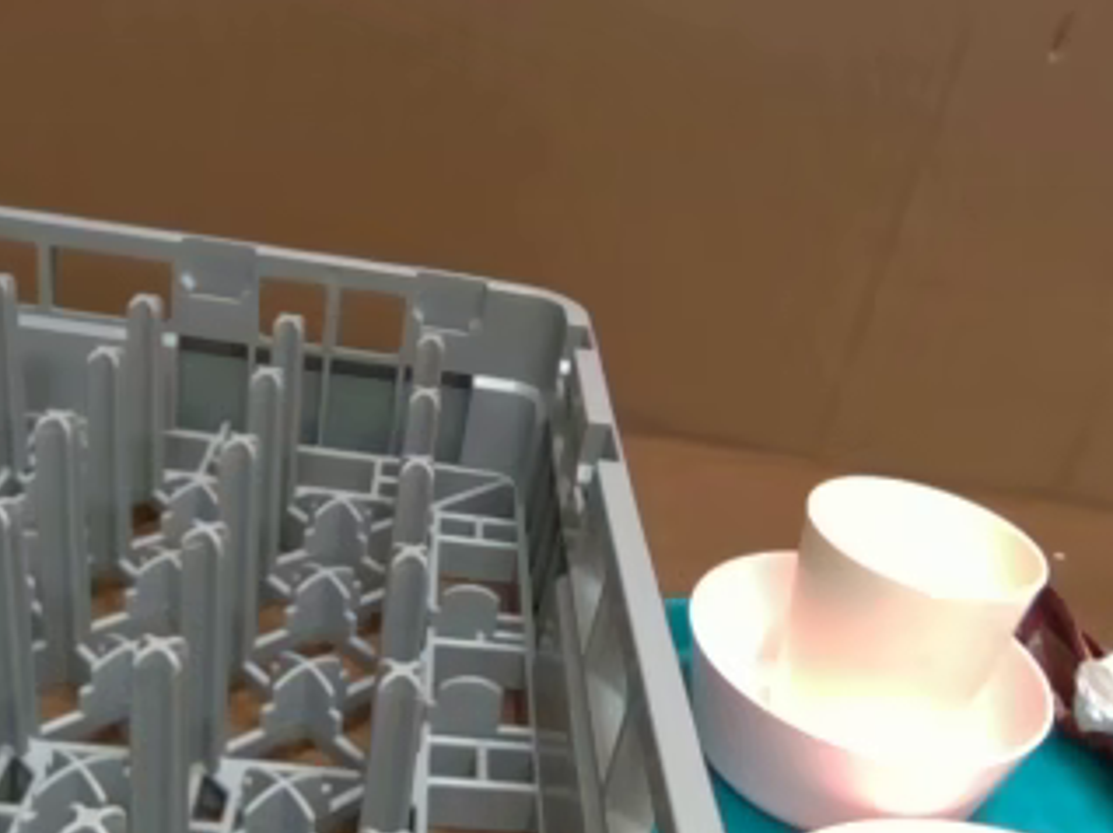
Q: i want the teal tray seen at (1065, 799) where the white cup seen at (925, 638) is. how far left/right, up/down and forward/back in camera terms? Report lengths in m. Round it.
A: Left: 0.07 m, then up: 0.06 m, then back: 0.06 m
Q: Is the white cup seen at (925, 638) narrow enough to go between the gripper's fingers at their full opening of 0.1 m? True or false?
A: True
